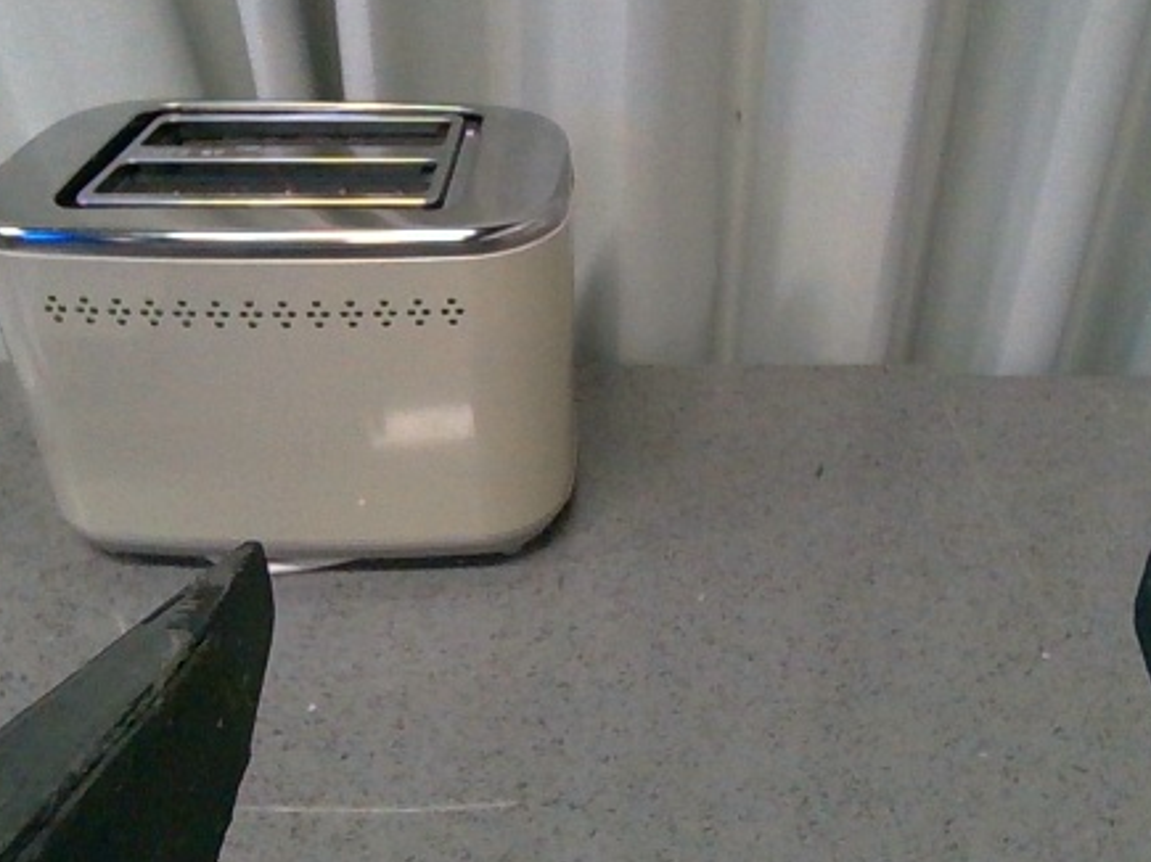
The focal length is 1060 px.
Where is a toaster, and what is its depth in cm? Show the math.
Position in the image: (287, 315)
Edge pixels: (3, 331), (570, 331)
Size in pixels = 570 - 3 = 567 px
Real size ≈ 23.5 cm
Depth = focal length * real size / size in pixels = 1060 * 23.5 / 567 = 43.9 cm
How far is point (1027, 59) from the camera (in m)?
0.606
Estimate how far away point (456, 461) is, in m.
0.464
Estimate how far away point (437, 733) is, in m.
0.422
